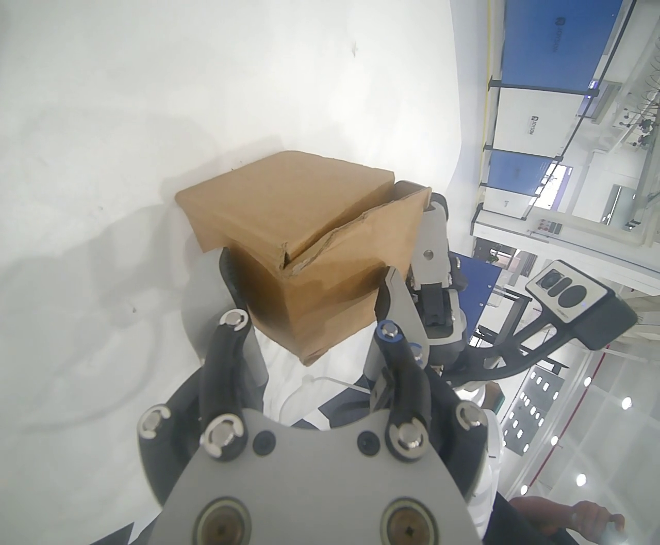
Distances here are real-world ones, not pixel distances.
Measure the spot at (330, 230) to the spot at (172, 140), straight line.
3.6 inches

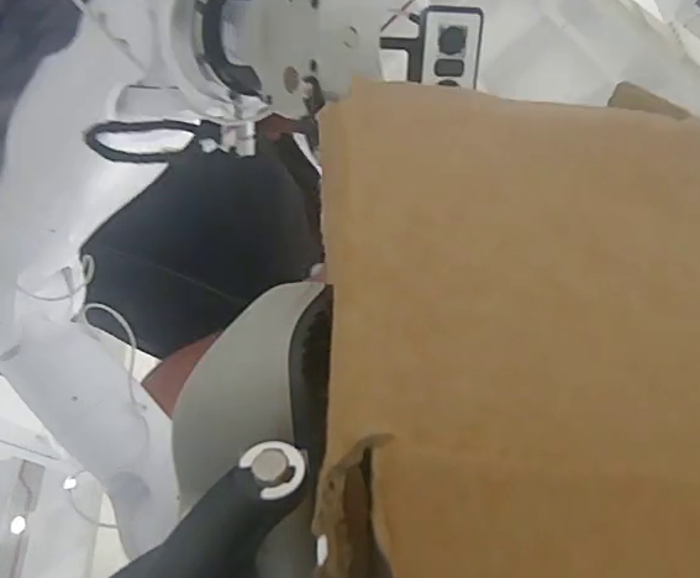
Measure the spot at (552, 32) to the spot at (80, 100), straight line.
301.9 inches

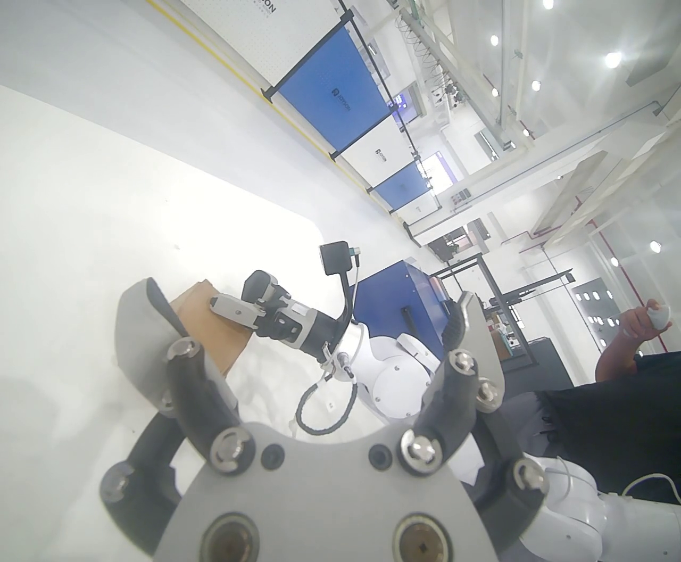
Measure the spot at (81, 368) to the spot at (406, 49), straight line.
268.3 inches

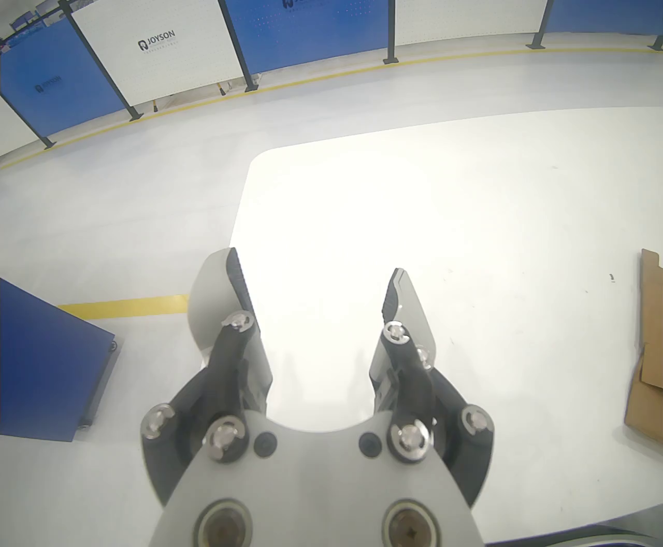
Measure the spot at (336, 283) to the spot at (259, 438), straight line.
10.4 inches

